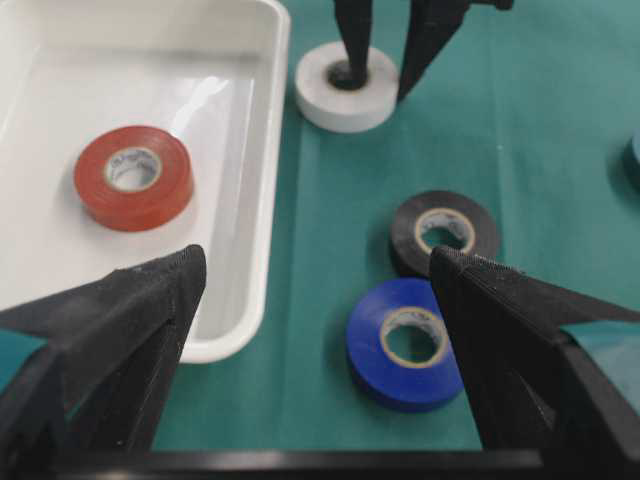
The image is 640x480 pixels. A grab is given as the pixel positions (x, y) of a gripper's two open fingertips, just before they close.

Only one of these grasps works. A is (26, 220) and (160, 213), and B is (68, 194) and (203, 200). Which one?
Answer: B

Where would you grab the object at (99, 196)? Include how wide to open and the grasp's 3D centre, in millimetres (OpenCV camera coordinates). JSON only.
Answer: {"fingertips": [[70, 205], [203, 165]], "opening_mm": 90, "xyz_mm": [-115, -33, 423]}

